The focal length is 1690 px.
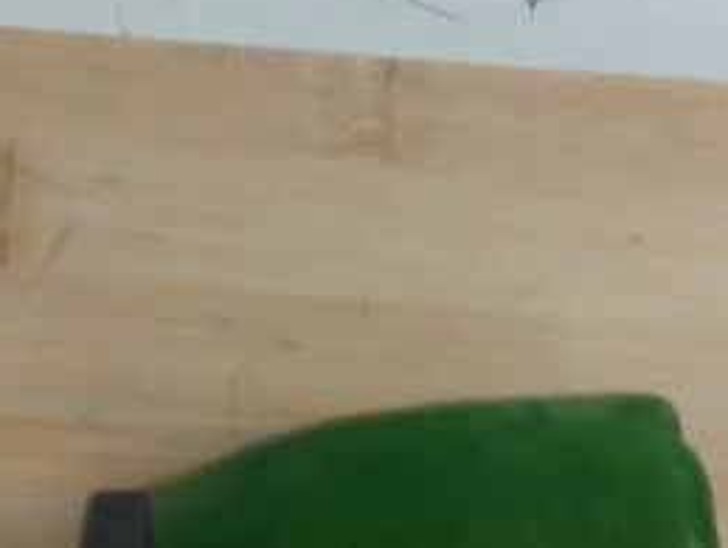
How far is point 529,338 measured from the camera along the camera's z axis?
0.28m

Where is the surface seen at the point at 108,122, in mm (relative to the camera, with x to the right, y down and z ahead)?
(-44, -26, 289)

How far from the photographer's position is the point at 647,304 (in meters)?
0.28

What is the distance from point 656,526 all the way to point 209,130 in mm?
121

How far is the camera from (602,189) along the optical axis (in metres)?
0.29

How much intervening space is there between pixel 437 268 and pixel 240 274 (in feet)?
0.11

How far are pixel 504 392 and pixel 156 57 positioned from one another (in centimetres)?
8.4

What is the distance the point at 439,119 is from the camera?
0.966ft

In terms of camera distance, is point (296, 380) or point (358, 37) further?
point (358, 37)

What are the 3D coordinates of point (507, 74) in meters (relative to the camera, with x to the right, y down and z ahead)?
(0.025, -0.035, 0.299)

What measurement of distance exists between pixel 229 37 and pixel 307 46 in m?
0.01

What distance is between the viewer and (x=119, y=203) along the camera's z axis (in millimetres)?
283

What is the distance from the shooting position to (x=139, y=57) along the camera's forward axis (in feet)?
0.96

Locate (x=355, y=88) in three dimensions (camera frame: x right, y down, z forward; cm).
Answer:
(-0.2, -3.2, 29.6)

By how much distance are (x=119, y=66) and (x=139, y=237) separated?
0.107ft

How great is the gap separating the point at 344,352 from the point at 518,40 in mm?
71

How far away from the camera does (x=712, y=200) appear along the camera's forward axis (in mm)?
293

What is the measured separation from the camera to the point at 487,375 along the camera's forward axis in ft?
0.91

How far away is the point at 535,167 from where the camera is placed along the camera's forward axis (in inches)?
11.52
